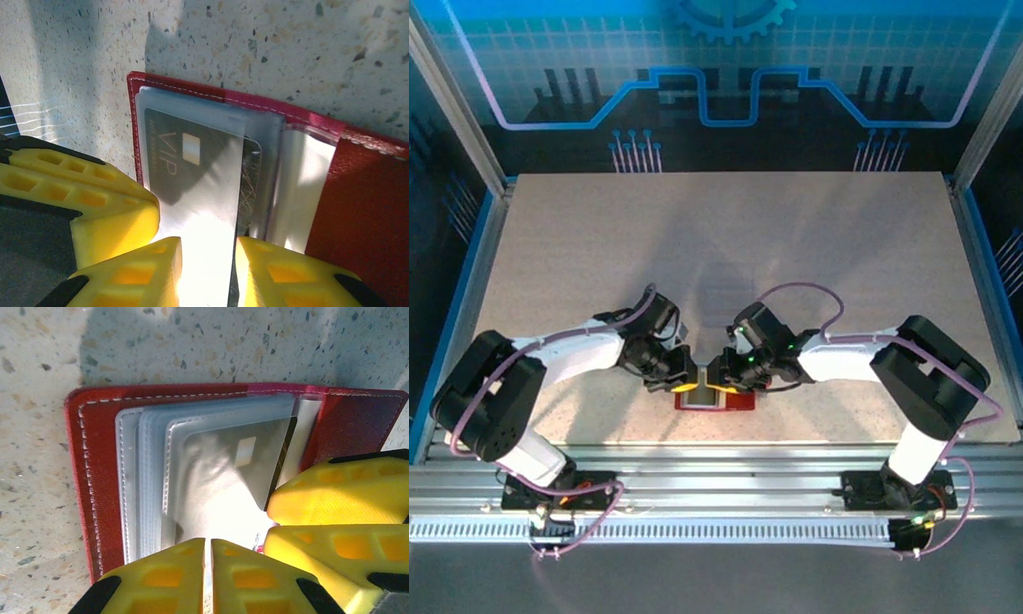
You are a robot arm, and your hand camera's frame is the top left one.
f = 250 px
Question: Am I, at my fingertips, closer than 0.7 inches to the credit card at (191, 172)?
A: Yes
B: No
Answer: B

